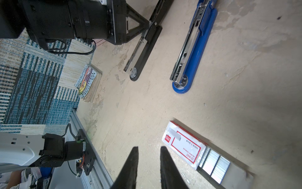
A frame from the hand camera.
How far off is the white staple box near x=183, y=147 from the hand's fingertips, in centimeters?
10.3
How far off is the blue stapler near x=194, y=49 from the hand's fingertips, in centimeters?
18.3
